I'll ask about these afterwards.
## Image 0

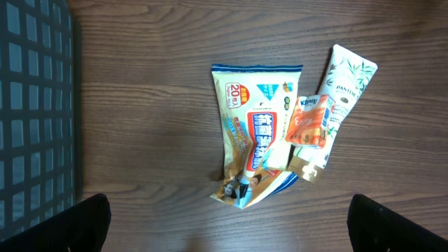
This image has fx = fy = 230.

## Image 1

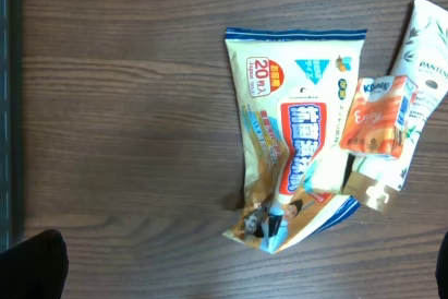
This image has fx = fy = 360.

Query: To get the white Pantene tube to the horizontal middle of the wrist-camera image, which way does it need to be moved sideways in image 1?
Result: left
